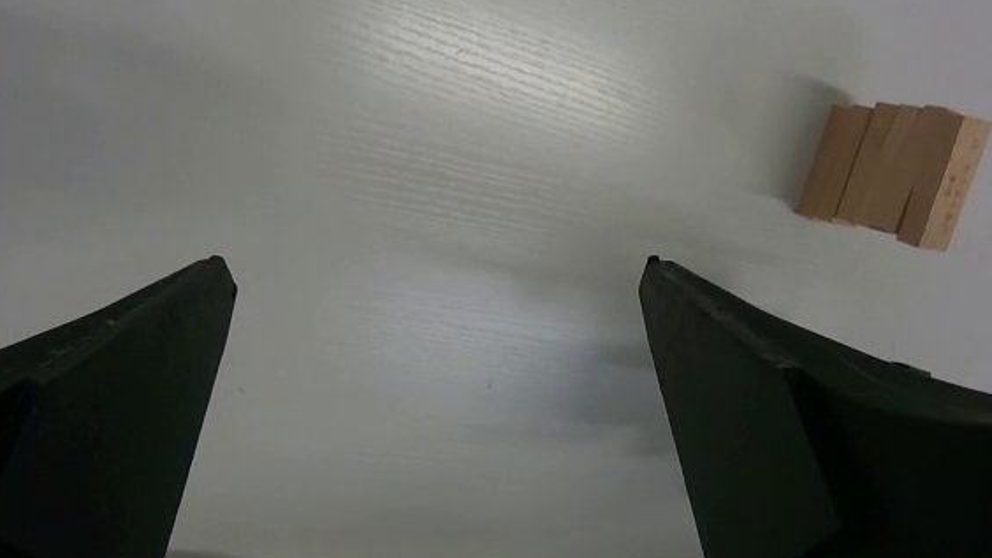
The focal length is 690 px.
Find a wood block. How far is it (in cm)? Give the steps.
Location: (846, 125)
Edges: (813, 217), (853, 106)
Apparent size = √((853 − 813)² + (217 − 106)²) = 118 px
Actual size ≈ 7.4 cm
Depth = focal length × actual size ÷ apparent size = 690 × 7.4 ÷ 118 = 43.3 cm
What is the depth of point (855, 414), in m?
0.068
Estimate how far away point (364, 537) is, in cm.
40.4
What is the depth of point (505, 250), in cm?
38.4
